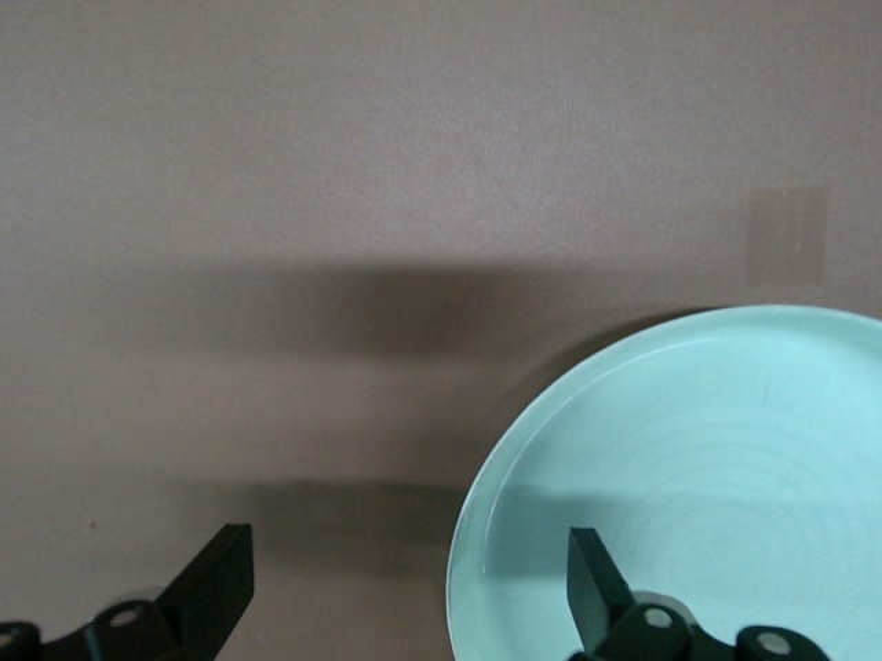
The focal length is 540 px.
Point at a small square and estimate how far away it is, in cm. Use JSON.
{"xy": [788, 216], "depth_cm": 16.5}
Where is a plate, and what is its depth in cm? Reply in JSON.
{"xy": [714, 441], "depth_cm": 17.6}
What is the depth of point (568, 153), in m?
0.16
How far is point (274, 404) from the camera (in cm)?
18.3
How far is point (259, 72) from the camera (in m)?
0.16
